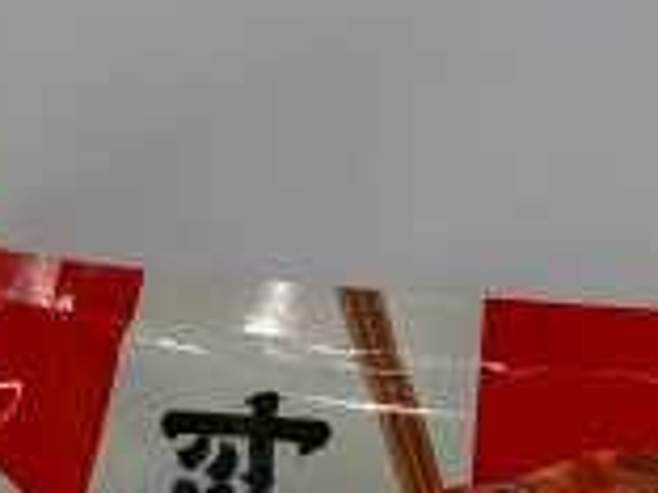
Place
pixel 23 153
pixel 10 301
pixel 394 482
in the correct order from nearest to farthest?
pixel 394 482, pixel 10 301, pixel 23 153

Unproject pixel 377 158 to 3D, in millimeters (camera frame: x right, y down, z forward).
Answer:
(9, -17, 178)

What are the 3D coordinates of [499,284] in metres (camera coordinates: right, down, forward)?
(0.029, 0.006, 0.163)

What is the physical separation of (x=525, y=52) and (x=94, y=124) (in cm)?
8.9

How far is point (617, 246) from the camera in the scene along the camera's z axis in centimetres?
16.6

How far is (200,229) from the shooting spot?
171mm

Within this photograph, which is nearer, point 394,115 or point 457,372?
point 457,372

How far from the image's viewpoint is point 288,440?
138 millimetres

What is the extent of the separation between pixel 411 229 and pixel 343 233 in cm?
1.2

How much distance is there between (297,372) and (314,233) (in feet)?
0.110

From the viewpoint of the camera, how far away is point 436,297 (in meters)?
0.152

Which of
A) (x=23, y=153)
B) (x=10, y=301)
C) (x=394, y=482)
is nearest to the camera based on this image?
(x=394, y=482)

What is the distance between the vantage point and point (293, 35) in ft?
0.643

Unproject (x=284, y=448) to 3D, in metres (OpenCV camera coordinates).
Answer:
(-0.007, 0.030, 0.137)

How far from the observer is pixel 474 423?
0.446ft

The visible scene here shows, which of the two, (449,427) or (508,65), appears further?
(508,65)

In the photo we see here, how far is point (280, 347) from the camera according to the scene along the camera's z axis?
0.487 ft

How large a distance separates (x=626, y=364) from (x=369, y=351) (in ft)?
0.124

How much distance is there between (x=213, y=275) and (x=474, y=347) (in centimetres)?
4.6

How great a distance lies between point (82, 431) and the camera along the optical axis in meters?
0.146

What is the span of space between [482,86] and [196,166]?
59mm

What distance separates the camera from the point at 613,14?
0.196 meters

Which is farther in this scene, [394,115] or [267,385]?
[394,115]
